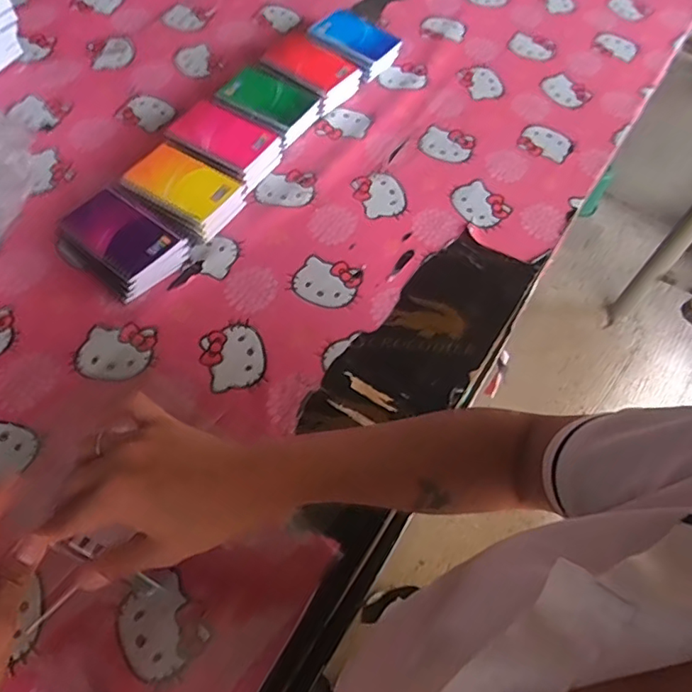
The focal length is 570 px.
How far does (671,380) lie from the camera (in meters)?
1.866

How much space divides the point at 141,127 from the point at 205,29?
261 mm

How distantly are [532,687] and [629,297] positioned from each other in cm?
189.5

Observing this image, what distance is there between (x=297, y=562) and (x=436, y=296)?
359 mm

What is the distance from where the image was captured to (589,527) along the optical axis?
27.6 cm

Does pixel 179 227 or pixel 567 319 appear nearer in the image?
pixel 179 227

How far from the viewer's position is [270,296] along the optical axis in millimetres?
695

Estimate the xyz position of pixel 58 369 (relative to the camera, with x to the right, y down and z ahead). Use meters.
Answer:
(-0.316, 0.026, 0.627)

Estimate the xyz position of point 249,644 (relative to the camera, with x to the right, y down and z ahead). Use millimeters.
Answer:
(-85, 264, 503)

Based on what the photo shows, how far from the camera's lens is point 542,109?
93.6 cm

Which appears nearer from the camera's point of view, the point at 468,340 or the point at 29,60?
the point at 468,340

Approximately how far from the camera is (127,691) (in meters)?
0.480

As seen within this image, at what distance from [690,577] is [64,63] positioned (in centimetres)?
104.1

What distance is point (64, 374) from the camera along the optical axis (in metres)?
0.625

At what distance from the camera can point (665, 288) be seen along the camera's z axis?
1.843 metres

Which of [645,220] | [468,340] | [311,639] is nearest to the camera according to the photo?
[311,639]

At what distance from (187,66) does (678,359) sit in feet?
5.736

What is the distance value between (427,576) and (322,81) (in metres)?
1.104

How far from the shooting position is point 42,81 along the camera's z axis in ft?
2.887

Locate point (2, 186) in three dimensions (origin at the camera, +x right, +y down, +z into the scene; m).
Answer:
(-0.422, -0.197, 0.701)

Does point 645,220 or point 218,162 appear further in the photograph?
point 645,220

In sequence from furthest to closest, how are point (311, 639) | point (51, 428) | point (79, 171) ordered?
point (79, 171) → point (51, 428) → point (311, 639)

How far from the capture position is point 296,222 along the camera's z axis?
0.760 metres
